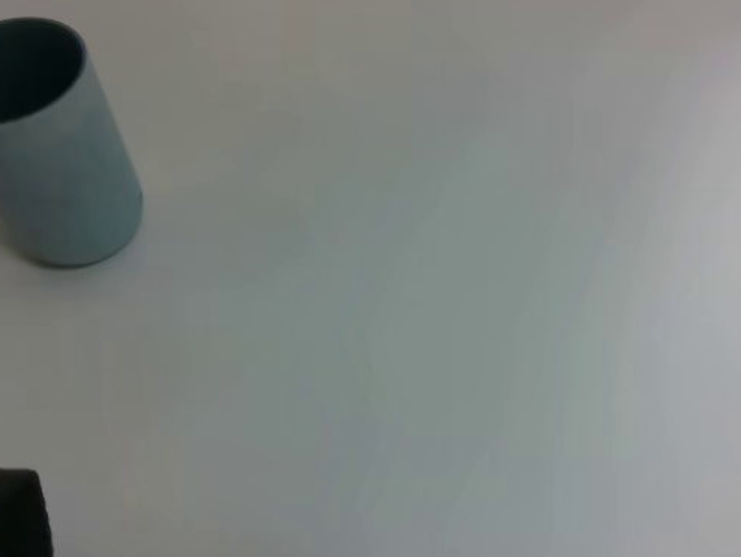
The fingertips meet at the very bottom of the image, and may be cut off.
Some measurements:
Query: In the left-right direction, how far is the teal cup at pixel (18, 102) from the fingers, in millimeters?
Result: 185 to the left
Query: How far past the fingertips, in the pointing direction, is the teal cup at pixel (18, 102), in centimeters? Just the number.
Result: 33.6
